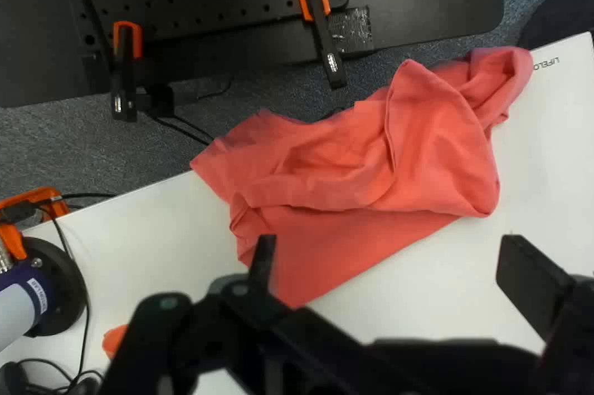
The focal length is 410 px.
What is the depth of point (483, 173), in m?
0.456
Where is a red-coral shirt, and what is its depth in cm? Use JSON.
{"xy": [350, 183], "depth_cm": 45.1}
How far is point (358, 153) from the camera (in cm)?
47.8
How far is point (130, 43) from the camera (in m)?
0.450
